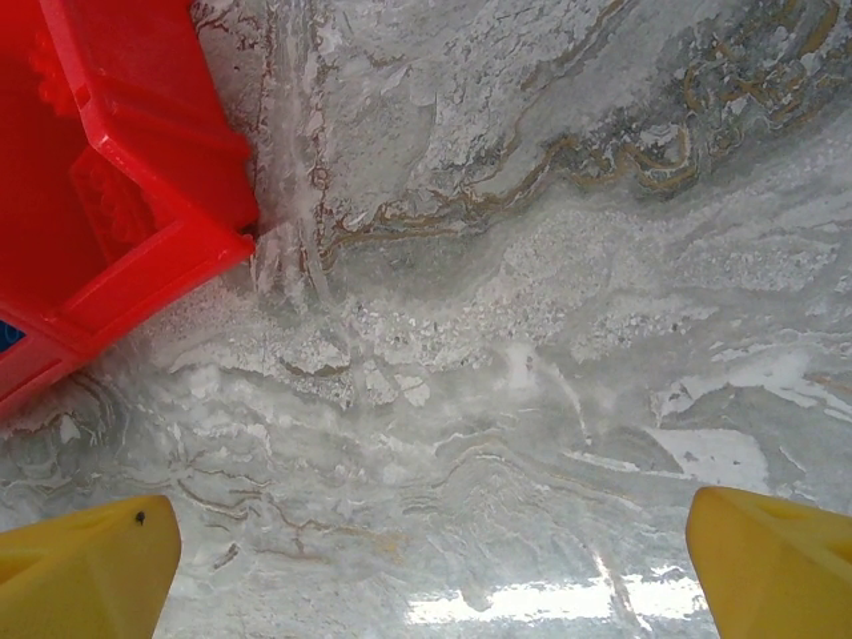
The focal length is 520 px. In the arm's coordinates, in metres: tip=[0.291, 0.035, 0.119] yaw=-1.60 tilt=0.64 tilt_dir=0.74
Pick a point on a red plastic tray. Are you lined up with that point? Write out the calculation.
Red plastic tray: pixel (128, 205)
Where the gripper would land if it went straight down: (568, 417)
Error right in the picture ~ -0.204 m
Error up in the picture ~ 0.096 m
Picture right, in the arm's axes = (cos(yaw), sin(yaw)) = (cos(-1.60), sin(-1.60)) = (-0.029, -1.000)
Picture up, in the arm's axes = (-sin(yaw), cos(yaw)) = (1.000, -0.029)
Move = error right * picture right + error up * picture up = -0.204 * (-0.029, -1.000) + 0.096 * (1.000, -0.029) = (0.102, 0.201) m
Goal = tip + move = (0.291, 0.035) + (0.102, 0.201) = (0.393, 0.236) m
Length of the move = sqrt(0.102**2 + 0.201**2) = 0.225 m
Lined up (within 0.02 m)? 0.225 >= 0.02, so no
